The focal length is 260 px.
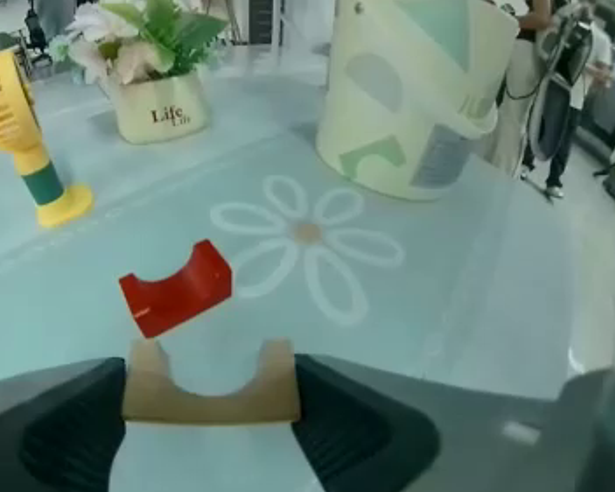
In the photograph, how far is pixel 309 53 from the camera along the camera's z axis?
42.90 inches

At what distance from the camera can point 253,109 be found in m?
0.392

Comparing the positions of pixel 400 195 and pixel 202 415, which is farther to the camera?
pixel 400 195

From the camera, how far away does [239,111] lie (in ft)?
1.251

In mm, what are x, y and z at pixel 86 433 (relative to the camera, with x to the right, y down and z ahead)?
(-56, 56, 47)

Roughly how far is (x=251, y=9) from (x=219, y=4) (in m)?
0.377

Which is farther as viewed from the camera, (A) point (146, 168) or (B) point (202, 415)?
(A) point (146, 168)

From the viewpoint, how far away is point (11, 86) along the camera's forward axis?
0.255 feet

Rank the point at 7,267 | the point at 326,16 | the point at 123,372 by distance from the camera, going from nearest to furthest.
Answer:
the point at 123,372 → the point at 7,267 → the point at 326,16

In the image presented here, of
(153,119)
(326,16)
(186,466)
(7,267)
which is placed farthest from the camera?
(326,16)

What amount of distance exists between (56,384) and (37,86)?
1.057 metres

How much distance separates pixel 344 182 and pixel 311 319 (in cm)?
16.4

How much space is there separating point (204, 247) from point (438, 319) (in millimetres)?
169

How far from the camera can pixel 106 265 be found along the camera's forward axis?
6.03 inches

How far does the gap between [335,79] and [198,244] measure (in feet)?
0.718

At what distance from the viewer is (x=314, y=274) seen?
0.195 meters

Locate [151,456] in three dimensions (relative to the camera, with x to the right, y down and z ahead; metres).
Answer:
(-0.065, 0.105, 0.093)

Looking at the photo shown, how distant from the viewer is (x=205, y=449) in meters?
0.105

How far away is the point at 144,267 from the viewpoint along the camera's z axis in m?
0.162

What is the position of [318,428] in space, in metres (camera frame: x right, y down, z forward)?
(0.007, 0.057, 0.078)

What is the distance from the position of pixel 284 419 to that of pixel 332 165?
26.2 cm

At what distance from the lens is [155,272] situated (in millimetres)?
162

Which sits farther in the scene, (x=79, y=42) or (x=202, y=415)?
(x=79, y=42)
